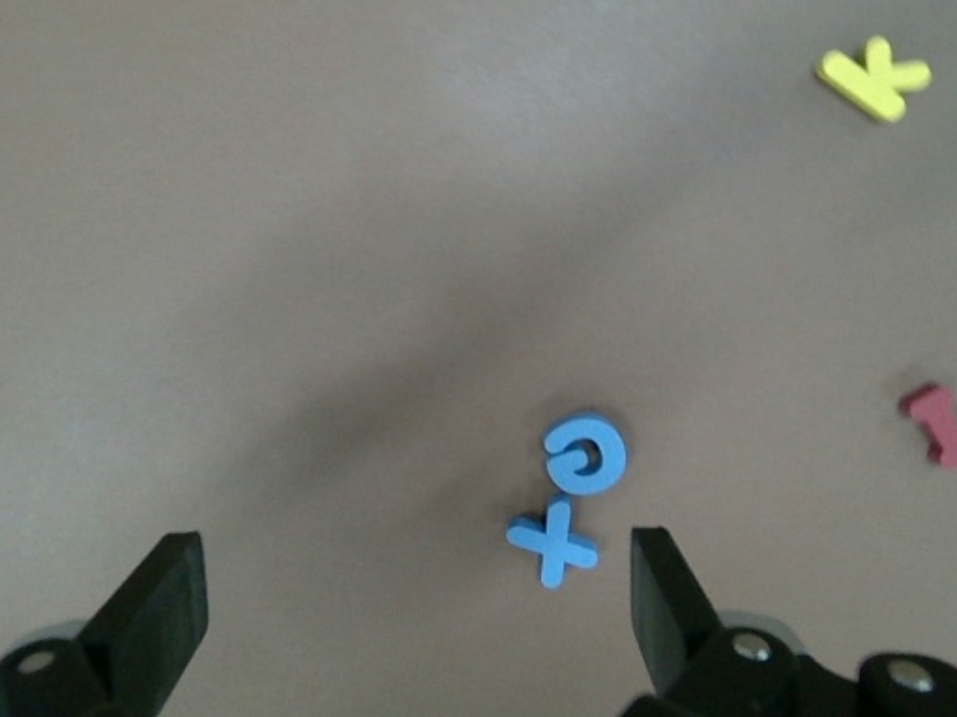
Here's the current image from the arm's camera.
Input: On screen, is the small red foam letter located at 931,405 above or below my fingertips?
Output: above
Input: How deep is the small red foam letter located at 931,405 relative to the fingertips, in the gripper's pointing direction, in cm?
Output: 11.0
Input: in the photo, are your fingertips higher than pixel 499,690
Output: yes
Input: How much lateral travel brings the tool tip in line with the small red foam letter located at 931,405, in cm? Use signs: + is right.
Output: 19.0
